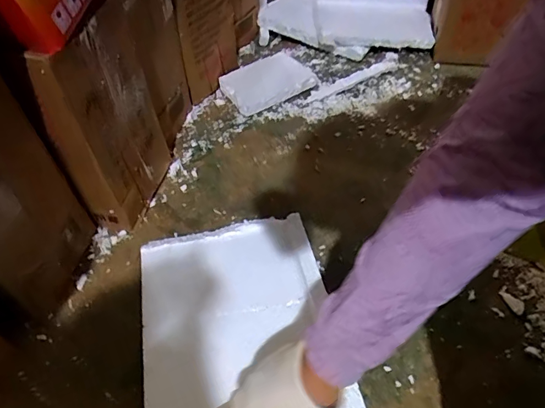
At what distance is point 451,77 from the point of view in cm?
92.3

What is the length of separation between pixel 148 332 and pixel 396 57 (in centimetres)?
78.9

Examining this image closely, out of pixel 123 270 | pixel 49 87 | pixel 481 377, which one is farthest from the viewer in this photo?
pixel 123 270

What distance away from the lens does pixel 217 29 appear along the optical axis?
33.17 inches

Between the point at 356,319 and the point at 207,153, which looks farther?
the point at 207,153

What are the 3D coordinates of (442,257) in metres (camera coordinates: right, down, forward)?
(0.116, 0.037, 0.297)

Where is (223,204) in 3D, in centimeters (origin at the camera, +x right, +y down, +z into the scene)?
(-7.9, 0.0, 70.5)

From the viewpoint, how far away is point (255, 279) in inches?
22.16

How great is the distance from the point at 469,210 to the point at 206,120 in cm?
64.2

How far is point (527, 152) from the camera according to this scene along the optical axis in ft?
0.829

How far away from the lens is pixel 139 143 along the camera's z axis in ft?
2.142

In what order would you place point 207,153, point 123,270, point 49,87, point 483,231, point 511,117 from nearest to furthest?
point 511,117, point 483,231, point 49,87, point 123,270, point 207,153

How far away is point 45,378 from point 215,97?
594 millimetres

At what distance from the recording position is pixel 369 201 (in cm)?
69.4

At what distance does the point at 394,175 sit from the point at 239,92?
0.358m

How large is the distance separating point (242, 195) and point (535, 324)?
44.9cm

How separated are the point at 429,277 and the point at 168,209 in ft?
1.591

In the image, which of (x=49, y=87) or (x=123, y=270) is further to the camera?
(x=123, y=270)

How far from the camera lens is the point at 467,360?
1.731 feet

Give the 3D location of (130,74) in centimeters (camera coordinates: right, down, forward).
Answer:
(-19.6, -17.9, 60.1)

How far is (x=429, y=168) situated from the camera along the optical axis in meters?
0.301

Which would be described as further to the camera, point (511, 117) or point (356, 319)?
point (356, 319)

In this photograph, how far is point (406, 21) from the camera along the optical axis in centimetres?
104.5
